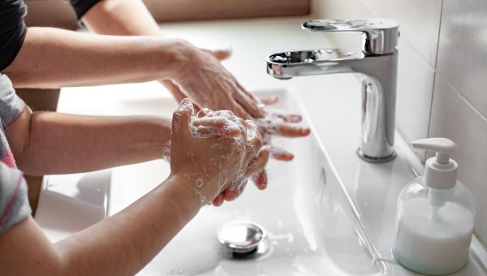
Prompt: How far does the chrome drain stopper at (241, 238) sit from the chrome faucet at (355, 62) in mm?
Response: 260 mm.

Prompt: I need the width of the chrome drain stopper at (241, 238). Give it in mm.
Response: 58 mm.

